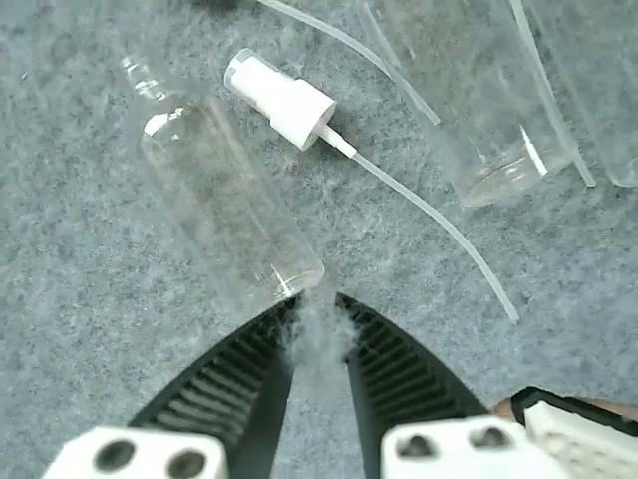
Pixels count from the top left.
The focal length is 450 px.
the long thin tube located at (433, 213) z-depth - 19.1 cm
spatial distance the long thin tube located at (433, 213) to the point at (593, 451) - 11.3 cm
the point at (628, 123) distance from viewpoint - 17.2 cm
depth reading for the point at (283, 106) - 17.4 cm
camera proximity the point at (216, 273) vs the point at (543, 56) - the point at (543, 56)
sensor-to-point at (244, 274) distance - 21.1 cm
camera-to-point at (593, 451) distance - 17.8 cm
